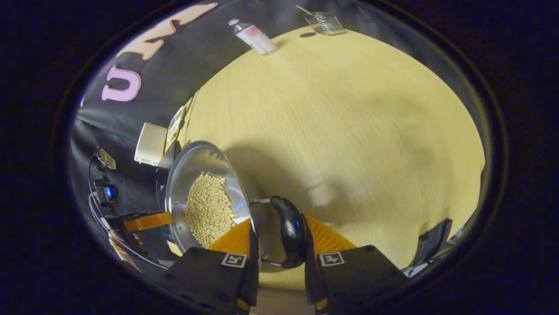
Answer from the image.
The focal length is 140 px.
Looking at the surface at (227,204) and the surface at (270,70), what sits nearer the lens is the surface at (227,204).
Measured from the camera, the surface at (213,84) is 424 mm away.
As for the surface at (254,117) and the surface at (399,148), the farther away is the surface at (254,117).
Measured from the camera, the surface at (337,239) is 88 mm away.
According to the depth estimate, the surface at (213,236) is 213 mm from the camera.
